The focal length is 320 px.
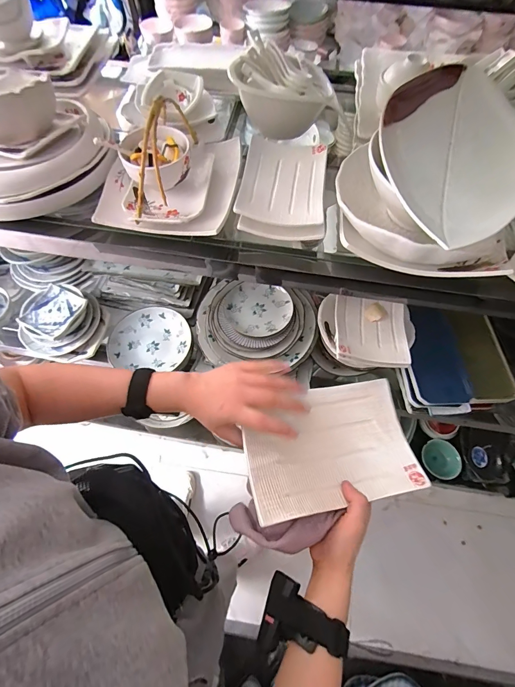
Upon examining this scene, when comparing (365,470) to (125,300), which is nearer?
(365,470)

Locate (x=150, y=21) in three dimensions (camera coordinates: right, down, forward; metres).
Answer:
(-0.528, -1.581, 1.560)

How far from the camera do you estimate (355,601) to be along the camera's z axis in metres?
1.16

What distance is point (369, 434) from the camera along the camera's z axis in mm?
420

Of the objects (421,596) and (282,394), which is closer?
(282,394)

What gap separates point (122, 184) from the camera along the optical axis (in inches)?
23.24

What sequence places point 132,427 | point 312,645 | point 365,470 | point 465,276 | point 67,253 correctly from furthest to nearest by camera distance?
point 132,427
point 67,253
point 465,276
point 365,470
point 312,645

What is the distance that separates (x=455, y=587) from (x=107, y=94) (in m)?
1.92

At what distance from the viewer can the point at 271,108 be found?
0.63m

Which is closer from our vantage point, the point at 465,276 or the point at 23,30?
the point at 465,276

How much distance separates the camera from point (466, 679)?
1002mm

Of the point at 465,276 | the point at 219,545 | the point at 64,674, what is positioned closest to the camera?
the point at 64,674

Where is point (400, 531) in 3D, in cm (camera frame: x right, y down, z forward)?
(56.6, 74.0, 125.1)

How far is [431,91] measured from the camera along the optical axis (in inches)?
20.62

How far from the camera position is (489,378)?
0.74m

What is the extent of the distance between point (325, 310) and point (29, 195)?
23.50 inches

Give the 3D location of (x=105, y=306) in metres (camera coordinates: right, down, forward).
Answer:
(-0.432, -0.107, 0.904)

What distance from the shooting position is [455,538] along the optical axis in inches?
49.49

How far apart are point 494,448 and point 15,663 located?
145.1 cm

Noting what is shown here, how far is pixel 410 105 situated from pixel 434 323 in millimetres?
497

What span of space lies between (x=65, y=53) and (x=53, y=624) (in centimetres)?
103.5

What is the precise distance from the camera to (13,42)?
694 mm

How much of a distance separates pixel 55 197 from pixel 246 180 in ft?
1.10
